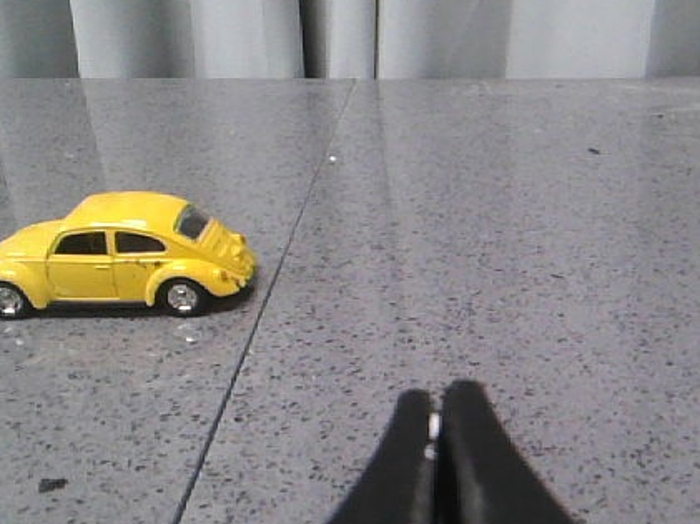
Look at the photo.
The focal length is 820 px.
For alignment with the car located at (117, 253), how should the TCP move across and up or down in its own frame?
Shift 13 cm left and 5 cm down.
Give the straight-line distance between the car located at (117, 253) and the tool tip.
The car located at (117, 253) is 24 cm away.
